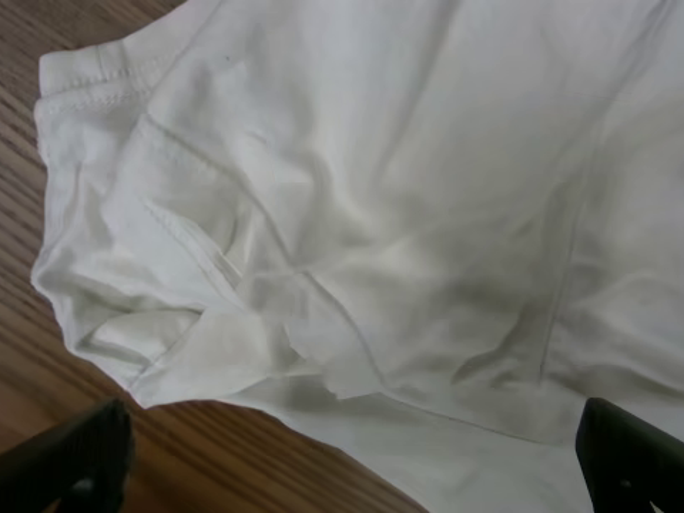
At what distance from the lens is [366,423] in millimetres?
220

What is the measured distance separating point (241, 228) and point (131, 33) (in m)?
0.075

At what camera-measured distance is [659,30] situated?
14.8 cm

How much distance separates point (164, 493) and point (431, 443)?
0.142 meters

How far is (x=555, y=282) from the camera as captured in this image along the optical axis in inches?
7.34

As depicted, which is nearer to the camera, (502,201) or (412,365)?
(502,201)

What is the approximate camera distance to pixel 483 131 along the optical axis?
163mm

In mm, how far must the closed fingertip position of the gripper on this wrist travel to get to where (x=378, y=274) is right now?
97

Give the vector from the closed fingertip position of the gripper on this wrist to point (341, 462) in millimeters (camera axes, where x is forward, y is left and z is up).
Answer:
(136, 3, -69)

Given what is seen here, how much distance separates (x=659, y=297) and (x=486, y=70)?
0.121 meters

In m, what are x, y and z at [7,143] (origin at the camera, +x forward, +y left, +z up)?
(0.171, 0.121, 0.041)

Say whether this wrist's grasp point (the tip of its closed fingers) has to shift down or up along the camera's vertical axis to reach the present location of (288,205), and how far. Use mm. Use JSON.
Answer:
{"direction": "up", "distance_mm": 53}

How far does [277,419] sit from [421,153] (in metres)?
0.140

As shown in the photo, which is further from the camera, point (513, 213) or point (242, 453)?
point (242, 453)

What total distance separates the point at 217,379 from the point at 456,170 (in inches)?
5.27

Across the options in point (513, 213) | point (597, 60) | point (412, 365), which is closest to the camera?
point (597, 60)

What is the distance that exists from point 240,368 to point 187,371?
22 mm

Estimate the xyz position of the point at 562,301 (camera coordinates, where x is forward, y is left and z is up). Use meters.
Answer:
(0.190, -0.092, -0.019)

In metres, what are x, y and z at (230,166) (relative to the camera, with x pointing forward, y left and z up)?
(0.171, 0.041, 0.033)

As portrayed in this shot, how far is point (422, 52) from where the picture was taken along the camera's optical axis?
154 millimetres

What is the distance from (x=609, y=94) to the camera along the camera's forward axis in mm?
157

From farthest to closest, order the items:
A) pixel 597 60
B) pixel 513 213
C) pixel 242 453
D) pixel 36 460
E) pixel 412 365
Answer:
pixel 242 453 > pixel 412 365 > pixel 513 213 > pixel 597 60 > pixel 36 460

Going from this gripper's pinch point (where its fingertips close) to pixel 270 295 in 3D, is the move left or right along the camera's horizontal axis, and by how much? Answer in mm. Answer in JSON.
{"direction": "left", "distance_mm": 32}

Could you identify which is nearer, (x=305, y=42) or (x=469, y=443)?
(x=305, y=42)

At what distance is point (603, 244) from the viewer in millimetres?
179

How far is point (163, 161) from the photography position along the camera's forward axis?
0.171m

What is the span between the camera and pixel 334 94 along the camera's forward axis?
16.0 centimetres
